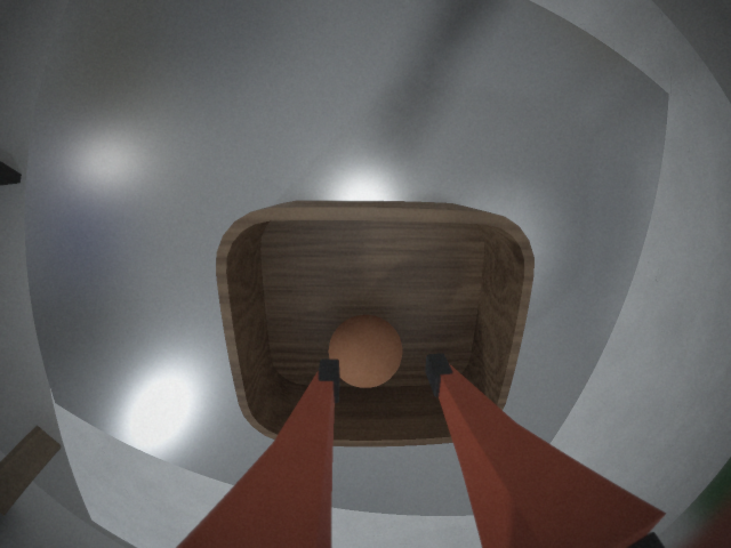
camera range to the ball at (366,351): 15.1 centimetres.
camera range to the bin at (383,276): 18.0 centimetres.
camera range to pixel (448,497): 24.3 centimetres.
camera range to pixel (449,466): 23.0 centimetres.
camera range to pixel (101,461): 24.2 centimetres.
